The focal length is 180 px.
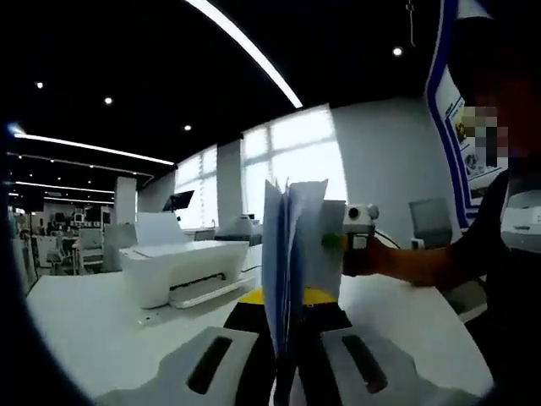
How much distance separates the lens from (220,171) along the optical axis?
342.7 centimetres

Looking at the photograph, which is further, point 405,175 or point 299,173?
point 299,173

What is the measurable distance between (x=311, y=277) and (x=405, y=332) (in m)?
0.20

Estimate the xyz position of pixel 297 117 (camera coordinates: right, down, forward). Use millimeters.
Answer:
(245, -1447, 2793)

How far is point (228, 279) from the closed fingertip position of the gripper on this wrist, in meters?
0.55

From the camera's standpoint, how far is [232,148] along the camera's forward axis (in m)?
3.32

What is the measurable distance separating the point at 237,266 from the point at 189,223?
3800 millimetres

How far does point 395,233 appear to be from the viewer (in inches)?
79.52

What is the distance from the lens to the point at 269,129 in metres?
3.03

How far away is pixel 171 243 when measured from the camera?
0.62 m

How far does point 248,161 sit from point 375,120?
7.490ft

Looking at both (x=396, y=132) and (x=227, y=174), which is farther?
(x=227, y=174)

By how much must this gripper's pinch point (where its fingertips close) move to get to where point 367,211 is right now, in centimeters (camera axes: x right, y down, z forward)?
(18.0, -3.4, 22.0)

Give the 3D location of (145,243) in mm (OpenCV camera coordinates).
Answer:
(-514, 151, 511)

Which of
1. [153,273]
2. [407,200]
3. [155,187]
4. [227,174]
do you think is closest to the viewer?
[153,273]

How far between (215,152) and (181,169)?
1.39m

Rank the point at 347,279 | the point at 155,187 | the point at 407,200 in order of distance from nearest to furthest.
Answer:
1. the point at 347,279
2. the point at 407,200
3. the point at 155,187

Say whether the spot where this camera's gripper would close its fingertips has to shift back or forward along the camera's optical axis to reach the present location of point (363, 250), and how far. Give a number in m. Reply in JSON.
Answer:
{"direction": "forward", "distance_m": 0.216}

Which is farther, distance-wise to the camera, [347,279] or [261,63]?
[261,63]

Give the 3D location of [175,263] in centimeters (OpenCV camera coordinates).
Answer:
(-26.1, 14.7, 35.9)

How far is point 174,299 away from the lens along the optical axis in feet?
1.21

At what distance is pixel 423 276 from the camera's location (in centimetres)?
29.5

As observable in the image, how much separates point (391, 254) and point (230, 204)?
124.01 inches

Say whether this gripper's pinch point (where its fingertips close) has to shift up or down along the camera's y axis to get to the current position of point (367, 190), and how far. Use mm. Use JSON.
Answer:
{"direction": "up", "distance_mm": 218}

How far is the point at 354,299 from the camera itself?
0.36 m

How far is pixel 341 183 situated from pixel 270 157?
4.257 feet

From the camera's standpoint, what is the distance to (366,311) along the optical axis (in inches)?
11.44
